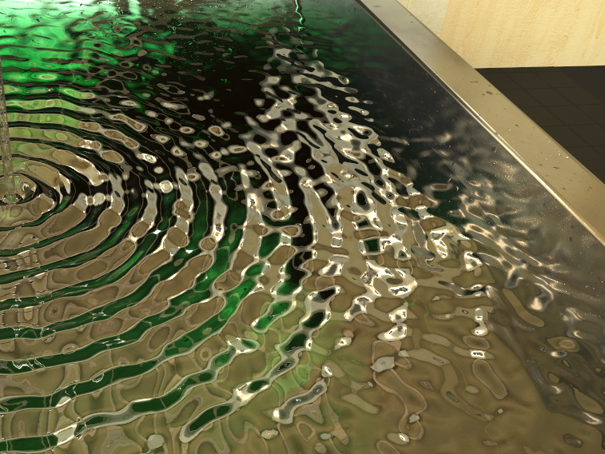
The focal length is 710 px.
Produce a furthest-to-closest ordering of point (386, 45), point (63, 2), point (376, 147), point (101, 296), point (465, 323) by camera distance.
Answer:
point (63, 2), point (386, 45), point (376, 147), point (465, 323), point (101, 296)

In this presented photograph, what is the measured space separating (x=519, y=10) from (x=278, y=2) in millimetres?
1721

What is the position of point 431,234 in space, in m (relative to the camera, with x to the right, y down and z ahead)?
(0.19, 0.01, 1.07)

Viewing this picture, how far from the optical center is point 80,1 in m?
1.56

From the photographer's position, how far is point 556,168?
3.41 ft

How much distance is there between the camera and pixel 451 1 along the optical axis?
294 cm

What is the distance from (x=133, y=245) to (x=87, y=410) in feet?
0.88

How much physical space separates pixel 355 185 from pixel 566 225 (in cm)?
32

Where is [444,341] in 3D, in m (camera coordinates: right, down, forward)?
(0.18, 0.14, 0.89)

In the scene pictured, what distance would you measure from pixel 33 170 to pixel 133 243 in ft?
0.74

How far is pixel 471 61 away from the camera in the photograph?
317 cm

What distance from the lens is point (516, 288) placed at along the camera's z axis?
99 cm

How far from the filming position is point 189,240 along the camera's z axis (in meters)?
0.97

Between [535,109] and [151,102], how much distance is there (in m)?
2.10

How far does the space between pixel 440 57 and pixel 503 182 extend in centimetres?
33

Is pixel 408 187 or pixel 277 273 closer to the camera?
pixel 277 273

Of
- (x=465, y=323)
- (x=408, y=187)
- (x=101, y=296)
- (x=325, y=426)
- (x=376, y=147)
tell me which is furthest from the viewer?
(x=376, y=147)

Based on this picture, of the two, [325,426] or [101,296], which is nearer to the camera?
[325,426]

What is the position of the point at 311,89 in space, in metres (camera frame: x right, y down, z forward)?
(0.02, -0.27, 1.37)

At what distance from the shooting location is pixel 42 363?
0.76 meters

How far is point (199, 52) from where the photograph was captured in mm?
1440

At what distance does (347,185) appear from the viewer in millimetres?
1132

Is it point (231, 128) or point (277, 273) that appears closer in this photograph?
point (277, 273)
